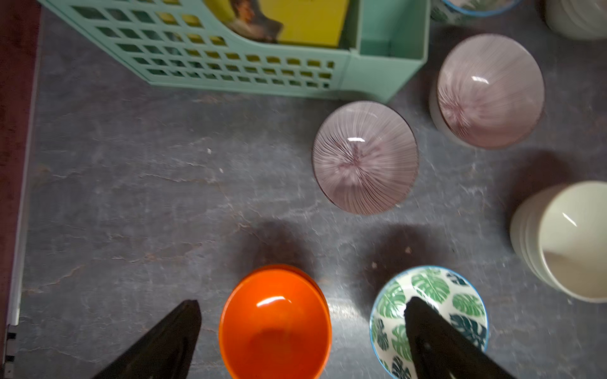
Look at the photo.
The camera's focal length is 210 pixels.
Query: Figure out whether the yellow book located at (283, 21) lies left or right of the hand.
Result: left
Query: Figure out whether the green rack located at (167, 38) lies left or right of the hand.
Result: left
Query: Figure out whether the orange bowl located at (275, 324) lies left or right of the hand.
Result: left
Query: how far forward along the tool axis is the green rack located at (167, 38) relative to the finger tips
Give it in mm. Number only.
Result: 174
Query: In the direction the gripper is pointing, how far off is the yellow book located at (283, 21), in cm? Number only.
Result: 16.9
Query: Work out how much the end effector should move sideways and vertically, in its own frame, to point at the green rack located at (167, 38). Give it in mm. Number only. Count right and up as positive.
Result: (-125, 115)
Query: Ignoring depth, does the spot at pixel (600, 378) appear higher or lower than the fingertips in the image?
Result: lower
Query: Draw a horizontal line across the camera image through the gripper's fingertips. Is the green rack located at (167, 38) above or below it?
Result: above
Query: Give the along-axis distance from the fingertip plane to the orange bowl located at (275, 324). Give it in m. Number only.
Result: 0.094
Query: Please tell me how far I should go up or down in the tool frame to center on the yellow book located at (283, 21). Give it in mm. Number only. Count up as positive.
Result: 126
